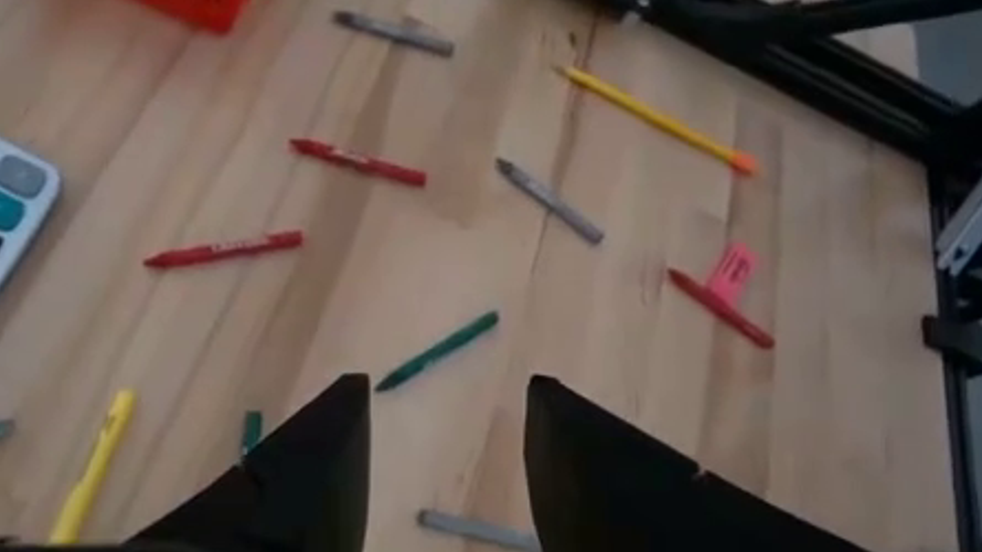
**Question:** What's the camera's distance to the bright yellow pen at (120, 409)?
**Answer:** 34.3 cm

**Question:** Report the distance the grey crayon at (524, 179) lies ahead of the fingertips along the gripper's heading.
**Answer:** 38.1 cm

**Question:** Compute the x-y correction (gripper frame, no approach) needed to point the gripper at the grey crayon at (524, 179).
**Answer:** Right by 7.6 cm, then down by 3.7 cm

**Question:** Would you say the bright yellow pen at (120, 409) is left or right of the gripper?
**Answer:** Left

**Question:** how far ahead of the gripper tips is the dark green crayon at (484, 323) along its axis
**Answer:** 29.8 cm

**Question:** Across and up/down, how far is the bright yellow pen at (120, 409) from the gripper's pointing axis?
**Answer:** Left by 14.2 cm, then down by 11.4 cm

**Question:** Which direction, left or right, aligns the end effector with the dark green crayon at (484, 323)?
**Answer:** Right

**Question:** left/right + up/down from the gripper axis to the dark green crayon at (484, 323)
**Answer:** Right by 4.3 cm, then down by 10.7 cm

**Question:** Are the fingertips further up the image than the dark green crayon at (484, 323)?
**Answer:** No

